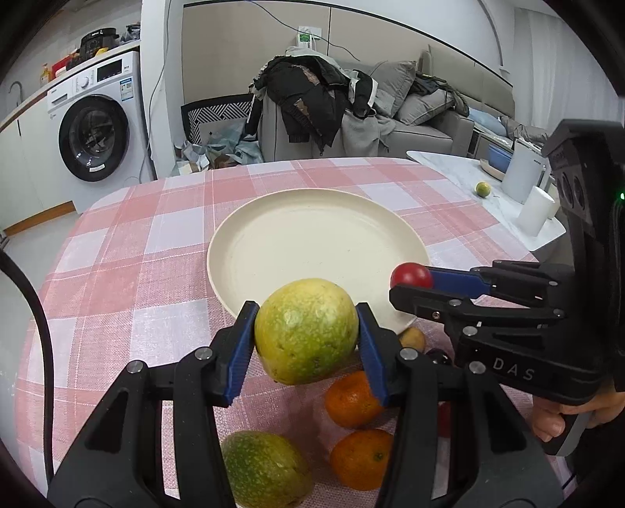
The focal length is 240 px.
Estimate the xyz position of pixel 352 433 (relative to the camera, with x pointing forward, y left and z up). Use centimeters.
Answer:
(12.2, -3.1, -12.6)

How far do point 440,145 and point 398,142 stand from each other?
416 mm

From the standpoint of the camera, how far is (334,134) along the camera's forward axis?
43.22 inches

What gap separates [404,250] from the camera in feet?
0.883

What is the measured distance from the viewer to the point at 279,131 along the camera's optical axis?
3.362 feet

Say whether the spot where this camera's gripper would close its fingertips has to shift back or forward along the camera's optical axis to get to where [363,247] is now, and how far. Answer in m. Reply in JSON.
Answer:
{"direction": "forward", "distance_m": 0.155}

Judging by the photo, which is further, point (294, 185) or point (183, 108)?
point (183, 108)

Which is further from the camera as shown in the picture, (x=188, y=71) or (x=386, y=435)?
(x=188, y=71)

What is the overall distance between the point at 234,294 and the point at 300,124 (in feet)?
3.108

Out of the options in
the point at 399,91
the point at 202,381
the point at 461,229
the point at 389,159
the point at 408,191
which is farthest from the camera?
the point at 399,91

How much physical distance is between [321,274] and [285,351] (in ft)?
0.540

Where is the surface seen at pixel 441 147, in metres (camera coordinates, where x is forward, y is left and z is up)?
(1.491, -1.018, 0.739)

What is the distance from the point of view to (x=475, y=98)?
2.081m

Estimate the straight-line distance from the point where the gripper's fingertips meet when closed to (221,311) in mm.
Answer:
122

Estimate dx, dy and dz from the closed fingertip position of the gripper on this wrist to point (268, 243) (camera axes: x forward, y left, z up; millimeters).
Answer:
(150, 44, 38)

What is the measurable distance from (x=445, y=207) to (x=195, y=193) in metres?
0.455

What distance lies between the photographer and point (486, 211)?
405 mm

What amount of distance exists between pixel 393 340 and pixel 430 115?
6.632ft

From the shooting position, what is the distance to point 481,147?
4.079ft

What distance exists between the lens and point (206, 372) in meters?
0.069

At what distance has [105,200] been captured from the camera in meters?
0.362

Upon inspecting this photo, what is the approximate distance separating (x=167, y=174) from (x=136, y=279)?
1435mm

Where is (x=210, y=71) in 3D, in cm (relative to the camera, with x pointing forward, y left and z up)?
(161.1, 86.4, 157.0)

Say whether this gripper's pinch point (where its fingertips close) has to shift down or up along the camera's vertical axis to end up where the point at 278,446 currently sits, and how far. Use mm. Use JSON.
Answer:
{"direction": "down", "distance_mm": 79}

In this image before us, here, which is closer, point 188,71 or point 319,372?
point 319,372

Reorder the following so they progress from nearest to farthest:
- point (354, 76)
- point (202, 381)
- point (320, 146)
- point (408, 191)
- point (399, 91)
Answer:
point (202, 381) < point (408, 191) < point (320, 146) < point (354, 76) < point (399, 91)

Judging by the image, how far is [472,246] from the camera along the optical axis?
1.023 ft
